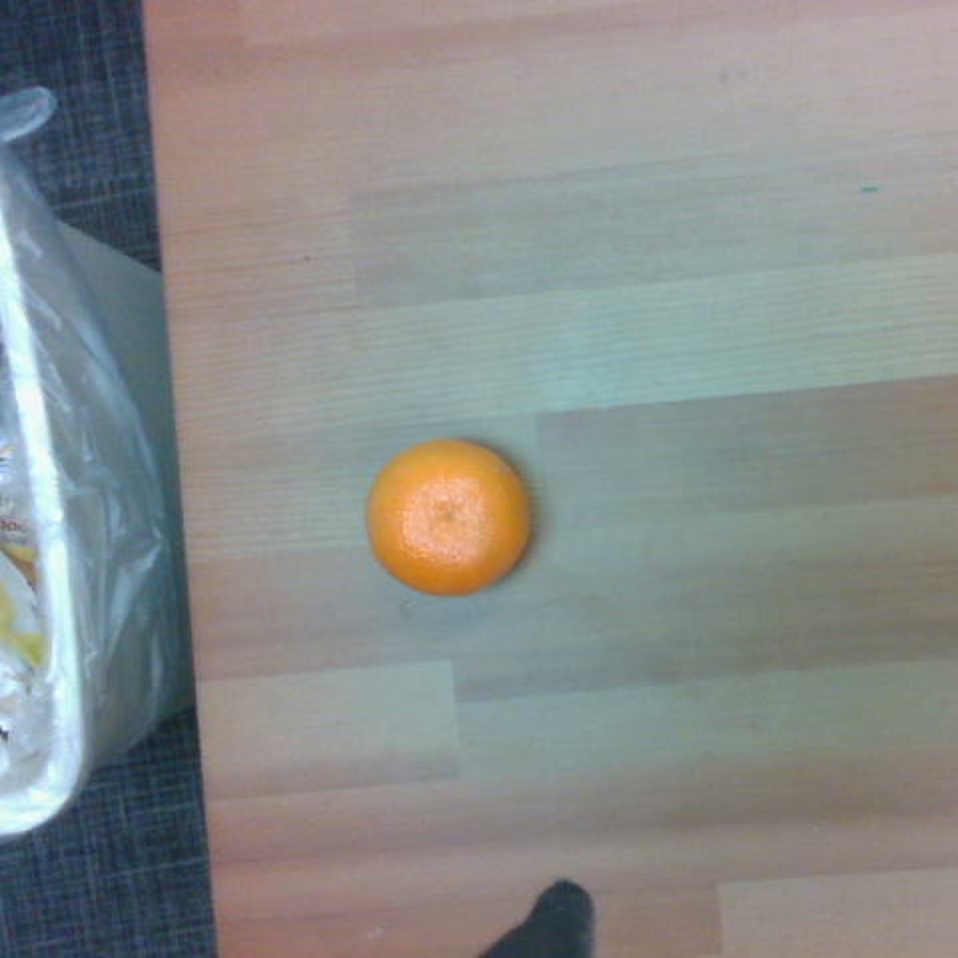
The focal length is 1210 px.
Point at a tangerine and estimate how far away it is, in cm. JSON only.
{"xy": [450, 517], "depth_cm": 39.8}
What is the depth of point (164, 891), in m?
0.92
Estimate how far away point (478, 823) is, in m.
0.43
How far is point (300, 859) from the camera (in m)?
0.43
